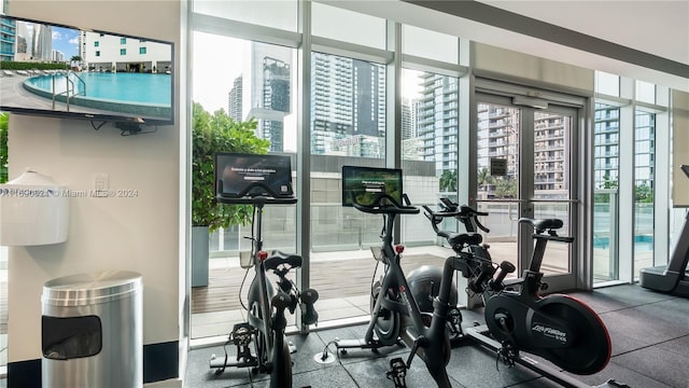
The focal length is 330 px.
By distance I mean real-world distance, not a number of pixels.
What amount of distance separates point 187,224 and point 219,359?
3.70 ft

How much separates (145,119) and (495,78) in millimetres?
3806

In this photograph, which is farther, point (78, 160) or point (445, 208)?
point (445, 208)

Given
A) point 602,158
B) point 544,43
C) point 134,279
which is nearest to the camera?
point 134,279

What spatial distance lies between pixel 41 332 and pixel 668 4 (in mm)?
5525

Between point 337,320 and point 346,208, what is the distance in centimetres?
118

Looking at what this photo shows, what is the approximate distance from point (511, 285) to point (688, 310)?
3127 millimetres

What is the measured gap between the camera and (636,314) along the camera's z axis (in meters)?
3.80

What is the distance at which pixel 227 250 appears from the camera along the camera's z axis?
11.0 feet

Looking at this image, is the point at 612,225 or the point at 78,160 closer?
the point at 78,160

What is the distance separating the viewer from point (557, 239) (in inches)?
90.6

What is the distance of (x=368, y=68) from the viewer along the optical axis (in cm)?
361

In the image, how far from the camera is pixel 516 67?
4.20 metres

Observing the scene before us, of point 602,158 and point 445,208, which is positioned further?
point 602,158

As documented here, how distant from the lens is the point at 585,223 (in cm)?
470

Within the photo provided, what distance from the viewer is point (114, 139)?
213 cm

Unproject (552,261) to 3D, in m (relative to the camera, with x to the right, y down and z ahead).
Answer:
(2.98, 0.96, 4.69)

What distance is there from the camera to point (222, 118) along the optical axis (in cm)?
313

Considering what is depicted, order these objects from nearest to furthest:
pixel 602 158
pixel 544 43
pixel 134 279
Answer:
pixel 134 279 → pixel 544 43 → pixel 602 158

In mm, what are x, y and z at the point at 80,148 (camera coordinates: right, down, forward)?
(-1663, -288, 2062)

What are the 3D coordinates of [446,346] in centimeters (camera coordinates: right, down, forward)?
(67, 100, 216)

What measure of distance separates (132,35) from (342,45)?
1858 mm

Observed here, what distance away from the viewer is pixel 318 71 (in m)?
3.38
